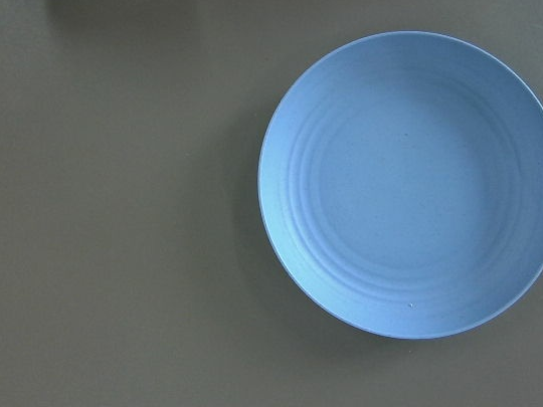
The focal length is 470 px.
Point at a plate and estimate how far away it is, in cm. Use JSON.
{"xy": [412, 183], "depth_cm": 36.8}
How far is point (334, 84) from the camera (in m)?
0.368
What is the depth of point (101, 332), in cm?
35.6
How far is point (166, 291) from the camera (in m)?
0.360
